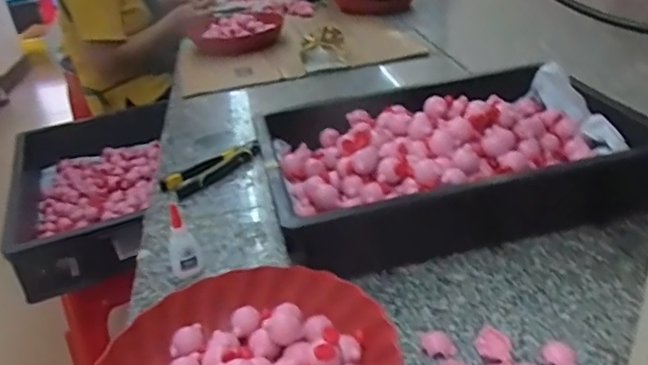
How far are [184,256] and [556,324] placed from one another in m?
0.38

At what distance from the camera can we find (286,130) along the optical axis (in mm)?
800

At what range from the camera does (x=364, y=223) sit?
57.3 centimetres

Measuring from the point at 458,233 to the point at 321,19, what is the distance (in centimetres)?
107.0

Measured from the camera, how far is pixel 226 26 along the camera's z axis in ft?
4.32

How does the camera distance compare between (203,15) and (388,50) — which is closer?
(388,50)

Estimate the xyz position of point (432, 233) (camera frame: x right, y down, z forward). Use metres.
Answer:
(0.117, 0.054, 0.620)

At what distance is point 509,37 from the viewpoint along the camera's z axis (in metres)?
1.67

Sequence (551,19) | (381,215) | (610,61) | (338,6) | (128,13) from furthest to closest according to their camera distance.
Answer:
(338,6) > (128,13) > (551,19) > (610,61) > (381,215)

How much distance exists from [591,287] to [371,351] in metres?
0.23

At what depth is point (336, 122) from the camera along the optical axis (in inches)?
31.48

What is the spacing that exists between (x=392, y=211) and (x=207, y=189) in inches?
12.96

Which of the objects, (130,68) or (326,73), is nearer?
(326,73)

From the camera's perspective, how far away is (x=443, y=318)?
1.793 feet

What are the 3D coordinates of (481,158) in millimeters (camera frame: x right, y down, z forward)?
(174, -27, 634)

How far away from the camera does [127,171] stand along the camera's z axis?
4.185 feet

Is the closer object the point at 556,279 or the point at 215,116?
the point at 556,279

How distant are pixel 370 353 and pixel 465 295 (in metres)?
0.13

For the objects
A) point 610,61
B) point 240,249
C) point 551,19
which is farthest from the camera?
point 551,19

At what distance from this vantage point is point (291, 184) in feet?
2.32

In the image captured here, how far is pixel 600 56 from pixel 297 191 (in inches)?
28.51

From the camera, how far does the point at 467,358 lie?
496 millimetres

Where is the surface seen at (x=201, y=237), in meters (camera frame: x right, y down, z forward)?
(-0.150, 0.067, 0.713)
